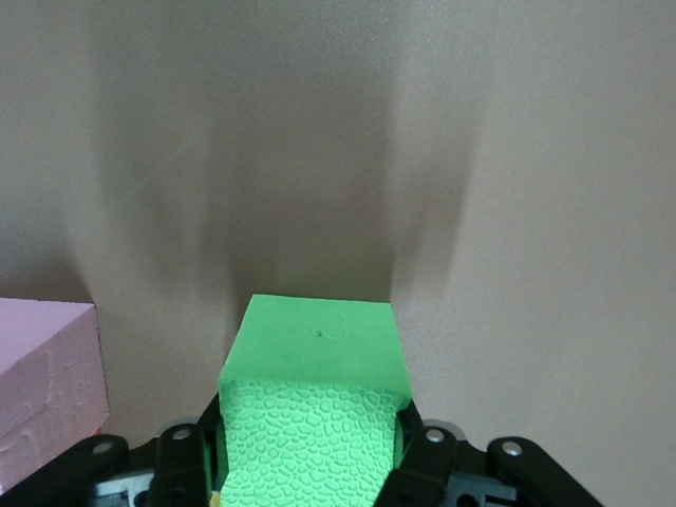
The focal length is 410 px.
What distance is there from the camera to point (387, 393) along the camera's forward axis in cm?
12.5

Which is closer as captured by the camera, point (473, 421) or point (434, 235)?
point (434, 235)

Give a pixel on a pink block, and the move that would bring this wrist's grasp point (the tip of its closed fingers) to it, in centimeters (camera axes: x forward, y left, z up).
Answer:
(42, 386), offset (-1.4, 10.0, 1.5)

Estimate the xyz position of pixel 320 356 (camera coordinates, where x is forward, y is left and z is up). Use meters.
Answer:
(0.137, 0.007, -0.033)

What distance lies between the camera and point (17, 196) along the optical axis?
0.543 feet

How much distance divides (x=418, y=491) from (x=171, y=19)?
16.7cm

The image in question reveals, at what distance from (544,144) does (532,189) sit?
0.059 ft

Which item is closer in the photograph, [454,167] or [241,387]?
[241,387]

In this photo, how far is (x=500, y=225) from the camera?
0.555ft

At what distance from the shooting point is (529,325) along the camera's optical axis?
18.3 centimetres

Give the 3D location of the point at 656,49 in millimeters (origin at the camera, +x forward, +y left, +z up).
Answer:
(149, -115, 77)

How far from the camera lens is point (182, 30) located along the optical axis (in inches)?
5.79

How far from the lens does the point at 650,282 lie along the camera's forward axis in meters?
0.177

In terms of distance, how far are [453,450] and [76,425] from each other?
15.7 cm

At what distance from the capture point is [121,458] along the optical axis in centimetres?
10.7

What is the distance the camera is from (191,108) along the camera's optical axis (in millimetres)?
155

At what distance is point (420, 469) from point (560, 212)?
0.123 m

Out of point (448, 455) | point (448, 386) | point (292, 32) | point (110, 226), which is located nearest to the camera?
point (448, 455)
